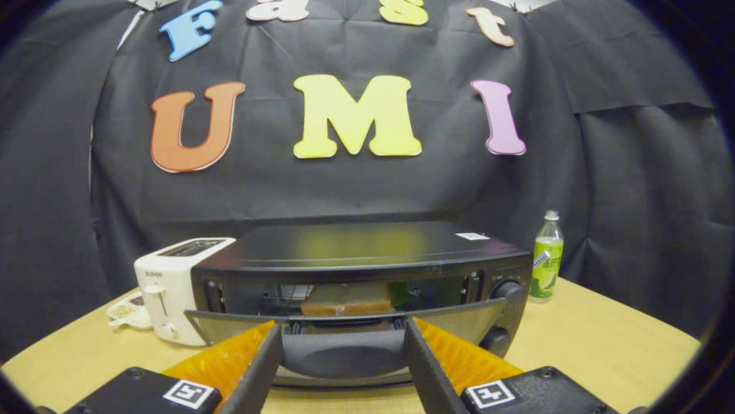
The black toaster oven @ <363, 245> is how far from the camera?
Options: 28.0 centimetres | 76.3 centimetres | 17.0 centimetres | 46.2 centimetres

28.0 centimetres

Which of these two is further from the camera: the white pop-up toaster @ <172, 292>, the green bottle @ <547, 257>?
Options: the green bottle | the white pop-up toaster

the green bottle

What is the distance between the green bottle @ <547, 257> and the white pop-up toaster @ <172, 292>, measured point to point?
Options: 29.7 centimetres | 14.6 centimetres | 60.3 centimetres

60.3 centimetres

Is the spot at <329, 399> nearer the camera than the spot at <238, 387>, or is it the reverse?
Options: the spot at <238, 387> | the spot at <329, 399>

the spot at <238, 387>

